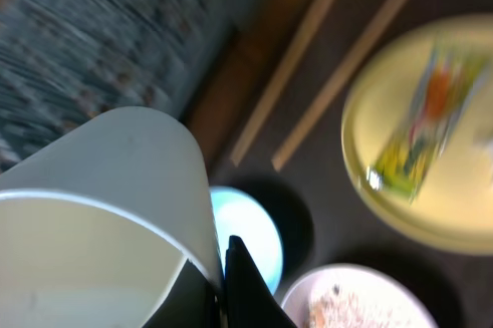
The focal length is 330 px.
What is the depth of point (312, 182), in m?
0.335
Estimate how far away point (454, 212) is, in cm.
27.4
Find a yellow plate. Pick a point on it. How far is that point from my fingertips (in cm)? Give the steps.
Where the fingertips would meet: pixel (212, 265), depth ≈ 9.5 cm
Yellow plate: pixel (462, 217), depth ≈ 27.0 cm
Forward = object depth − fingertip depth = 27.0 − 9.5 = 17.5 cm
Right of the fingertips ≈ 20.9 cm
Down from the fingertips ≈ 2.5 cm
Straight-line distance = √(forward² + right² + down²) = √(17.5² + 20.9² + 2.5²) = 27.4 cm
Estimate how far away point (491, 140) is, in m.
0.271
